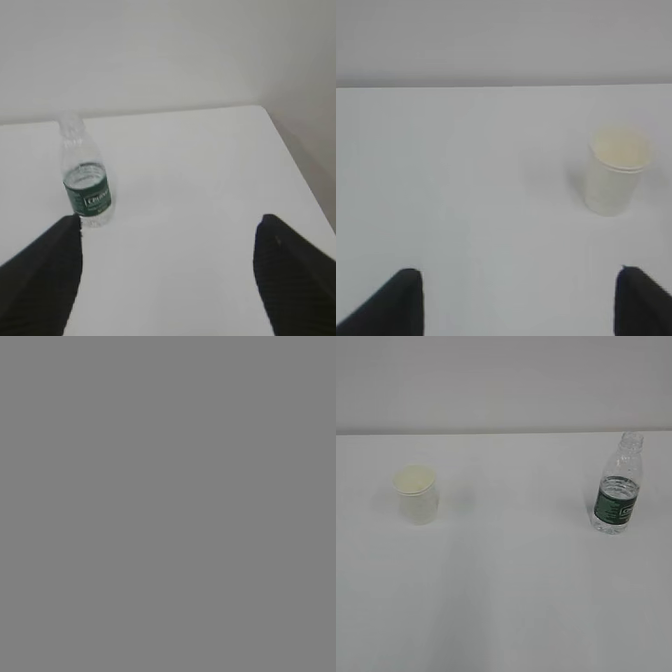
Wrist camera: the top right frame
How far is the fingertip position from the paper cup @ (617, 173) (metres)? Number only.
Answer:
0.381
